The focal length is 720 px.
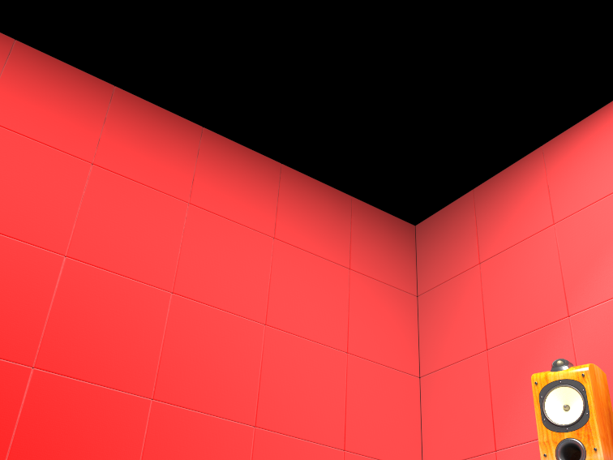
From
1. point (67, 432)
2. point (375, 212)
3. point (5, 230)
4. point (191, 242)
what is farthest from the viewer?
point (375, 212)

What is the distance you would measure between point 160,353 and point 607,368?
189 cm

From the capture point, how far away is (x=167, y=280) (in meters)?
3.30

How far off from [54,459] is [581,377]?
1921 mm

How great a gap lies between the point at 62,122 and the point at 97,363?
3.78 ft

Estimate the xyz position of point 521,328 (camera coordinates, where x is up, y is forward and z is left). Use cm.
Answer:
(-47, 346, -104)

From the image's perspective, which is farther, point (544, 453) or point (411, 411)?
point (411, 411)

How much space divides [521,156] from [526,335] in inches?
40.7

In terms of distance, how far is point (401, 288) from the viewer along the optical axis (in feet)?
13.7

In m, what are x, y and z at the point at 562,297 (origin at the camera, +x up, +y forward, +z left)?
(-0.31, 3.32, -1.18)

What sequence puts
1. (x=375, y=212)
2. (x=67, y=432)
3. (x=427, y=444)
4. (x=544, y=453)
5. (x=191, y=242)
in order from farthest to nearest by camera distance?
(x=375, y=212) → (x=427, y=444) → (x=191, y=242) → (x=67, y=432) → (x=544, y=453)

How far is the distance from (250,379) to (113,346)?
26.1 inches

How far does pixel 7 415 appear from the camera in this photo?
267 centimetres

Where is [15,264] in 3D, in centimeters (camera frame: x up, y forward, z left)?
(-14, 293, 118)

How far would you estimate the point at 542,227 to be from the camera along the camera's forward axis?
3.58m

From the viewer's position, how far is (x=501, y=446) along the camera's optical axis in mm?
3315

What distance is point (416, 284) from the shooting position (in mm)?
4274

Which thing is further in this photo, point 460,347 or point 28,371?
point 460,347

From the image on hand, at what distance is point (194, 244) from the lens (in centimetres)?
348

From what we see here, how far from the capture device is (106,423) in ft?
9.41

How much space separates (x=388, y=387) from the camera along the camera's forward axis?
3801 millimetres

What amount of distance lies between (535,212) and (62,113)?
2375mm

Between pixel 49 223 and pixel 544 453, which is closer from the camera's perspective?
pixel 544 453
